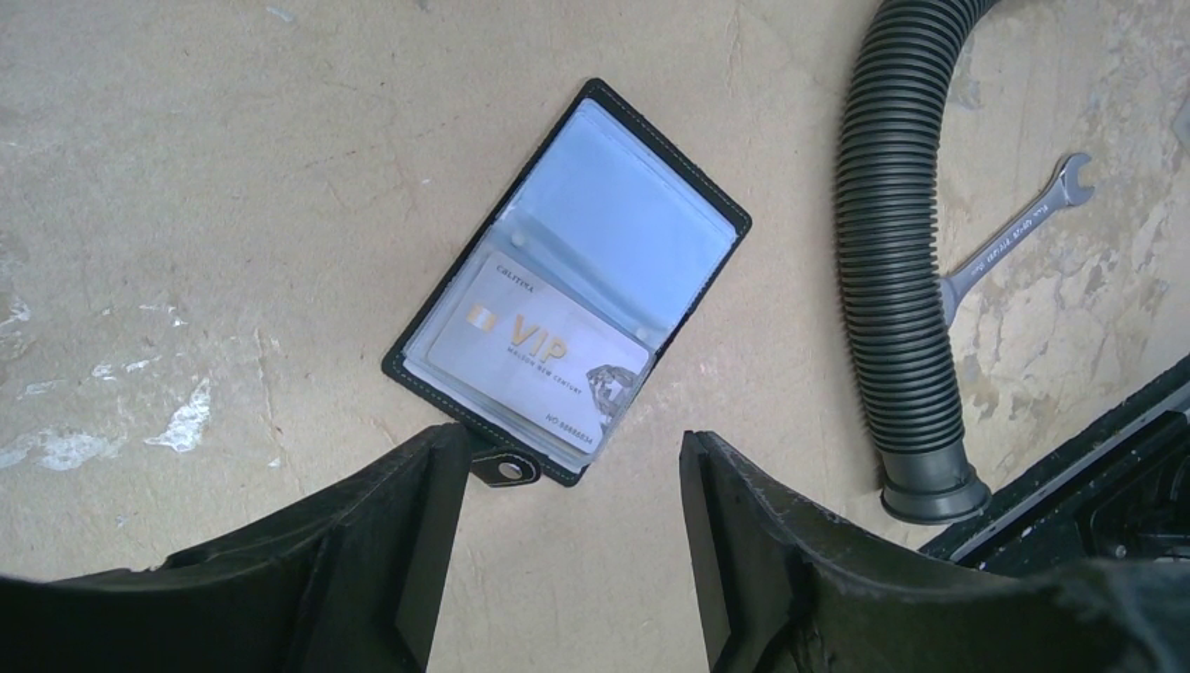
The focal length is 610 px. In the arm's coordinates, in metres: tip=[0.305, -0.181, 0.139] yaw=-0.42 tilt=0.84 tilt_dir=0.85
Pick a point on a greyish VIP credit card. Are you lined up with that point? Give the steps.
Greyish VIP credit card: pixel (526, 347)
Where the gripper would land if lowered vertically: (497, 384)
Offset right in the image ≈ 0.013 m
Offset up in the image ≈ 0.016 m
Image right, in the arm's axes = (cos(yaw), sin(yaw)) = (cos(-0.42), sin(-0.42)) = (0.913, -0.408)
Image up, in the arm's axes = (-sin(yaw), cos(yaw)) = (0.408, 0.913)
Move = offset right × image right + offset up × image up = 0.013 × (0.913, -0.408) + 0.016 × (0.408, 0.913) = (0.018, 0.009) m
New position = tip + move = (0.305, -0.181) + (0.018, 0.009) = (0.323, -0.172) m
Length of the move = √(0.018² + 0.009²) = 0.02012 m
Lined up (within 0.02 m)? 0.02012 ≥ 0.02, so no
